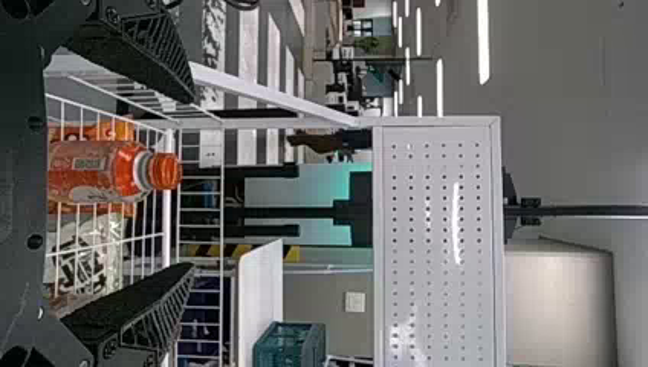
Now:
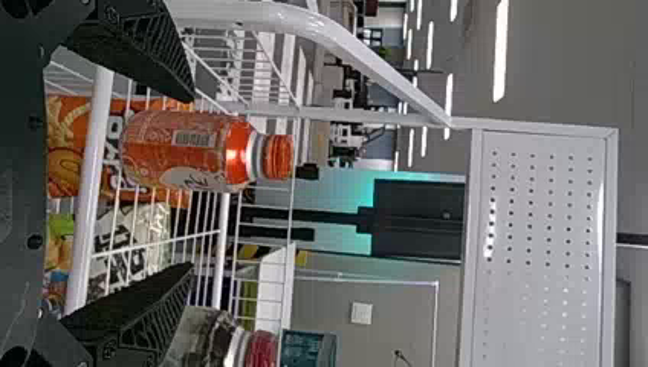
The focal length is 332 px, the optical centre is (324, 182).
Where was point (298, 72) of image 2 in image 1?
[287, 71]
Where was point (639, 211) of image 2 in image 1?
[617, 183]
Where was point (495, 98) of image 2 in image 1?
[482, 80]
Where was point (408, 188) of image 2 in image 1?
hidden
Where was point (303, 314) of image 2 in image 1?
[300, 306]
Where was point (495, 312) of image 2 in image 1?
[402, 286]
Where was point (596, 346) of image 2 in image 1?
[490, 308]
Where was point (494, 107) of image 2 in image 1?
[481, 88]
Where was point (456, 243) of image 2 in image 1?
hidden
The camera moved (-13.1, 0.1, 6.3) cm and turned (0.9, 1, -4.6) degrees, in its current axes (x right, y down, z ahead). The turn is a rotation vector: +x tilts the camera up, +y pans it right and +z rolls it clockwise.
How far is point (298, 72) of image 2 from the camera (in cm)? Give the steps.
In image 1: (287, 71)
Lens distortion: small
With the camera's turn undone = (287, 71) rotated by (-0.9, -1, 4.6) degrees = (290, 74)
Shift in x = 290 - 298 = -8 px, too small to triangulate
Estimated depth: about 507.9 cm
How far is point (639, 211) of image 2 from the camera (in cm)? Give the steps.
In image 1: (617, 183)
Lens distortion: small
With the camera's turn undone = (617, 183) rotated by (-0.9, -1, 4.6) degrees = (606, 211)
Shift in x = 606 - 639 = -33 px
Pixels from centre = 606 - 324 = 282 px
Depth = (focal length * move right - pixels from centre * move ahead) / shift = (332 * (-13.1) - 282 * 6.3) / (-33) = (-4349.2 - 1776.6) / (-33) = -6125.8 / (-33) = 185.6 cm
